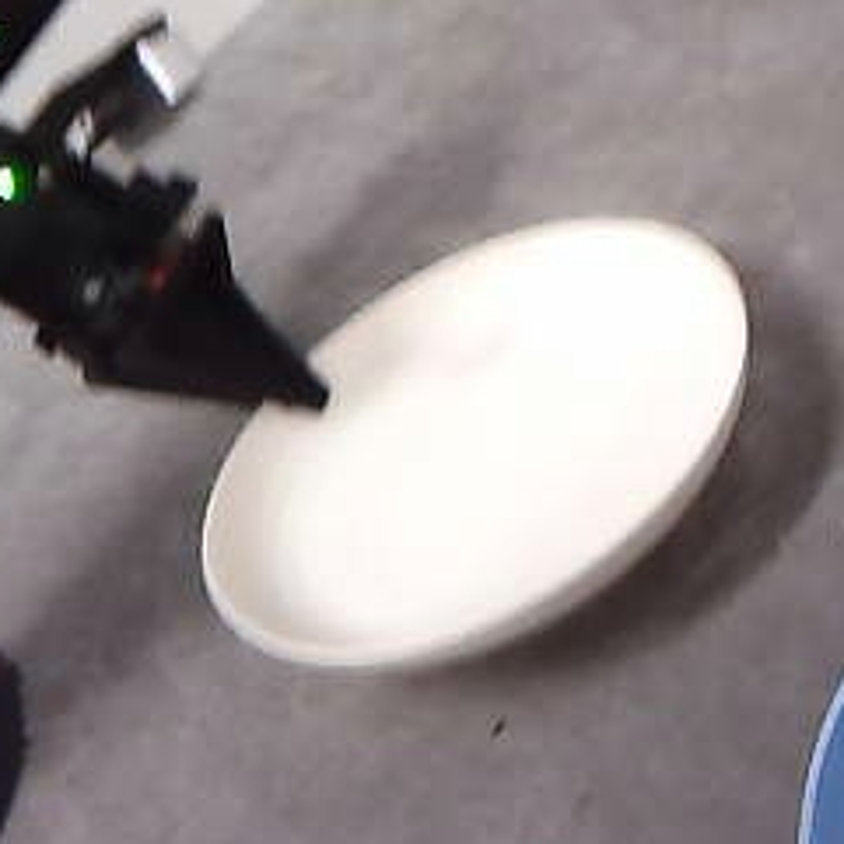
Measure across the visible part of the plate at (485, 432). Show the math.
Real size ≈ 19.9 cm
Edge pixels: (230, 626), (732, 274)
Size in pixels = √((732 - 230)² + (626 - 274)²) = 613 px
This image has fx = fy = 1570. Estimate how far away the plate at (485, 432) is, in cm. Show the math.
Depth = focal length · real size / size in pixels = 1570 · 19.9 / 613 = 51.0 cm
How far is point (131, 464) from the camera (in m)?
0.653
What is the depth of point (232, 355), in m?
0.546
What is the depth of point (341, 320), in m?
0.661
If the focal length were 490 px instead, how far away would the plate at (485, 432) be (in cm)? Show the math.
Depth = focal length · real size / size in pixels = 490 · 19.9 / 613 = 15.9 cm
